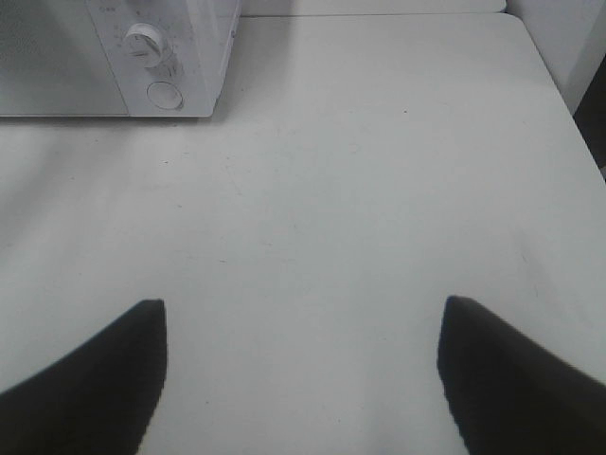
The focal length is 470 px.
whats the distance gripper tips -> the round button at (165, 95)
Measure in centimetres.
~43.8 centimetres.

Compute the displacement from the fingertips to the knob at (146, 42) in the end-effector frame. Measure in centimetres.
Left: 13.7 centimetres, then up: 5.9 centimetres, then forward: 36.6 centimetres.

